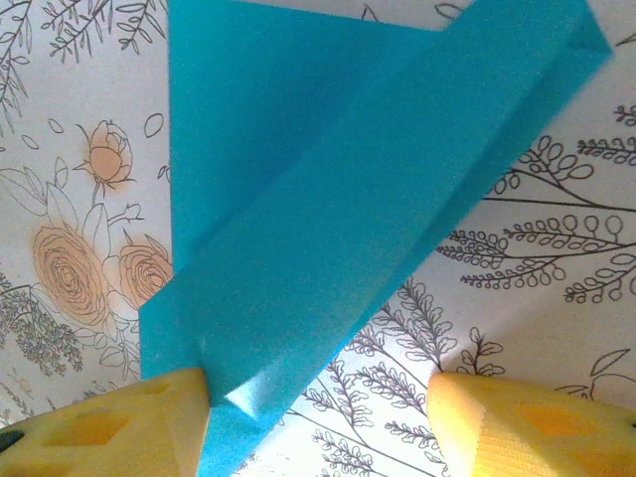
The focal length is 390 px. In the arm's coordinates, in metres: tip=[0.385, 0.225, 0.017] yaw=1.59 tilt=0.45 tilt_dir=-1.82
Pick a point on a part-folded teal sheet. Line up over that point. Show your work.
Part-folded teal sheet: pixel (336, 141)
Where the gripper would land: (338, 367)
Error right in the image ≈ 0.002 m
Error up in the image ≈ 0.057 m
Image right, in the arm's axes = (cos(yaw), sin(yaw)) = (cos(1.59), sin(1.59)) = (-0.019, 1.000)
Image up, in the arm's axes = (-sin(yaw), cos(yaw)) = (-1.000, -0.019)
Move = error right × image right + error up × image up = 0.002 × (-0.019, 1.000) + 0.057 × (-1.000, -0.019) = (-0.057, 0.001) m
Target = tip + move = (0.385, 0.225) + (-0.057, 0.001) = (0.328, 0.226) m
Distance to move = √((-0.057)² + 0.001²) = 0.057 m
Lined up already (within 0.02 m)? 0.057 ≥ 0.02, so no
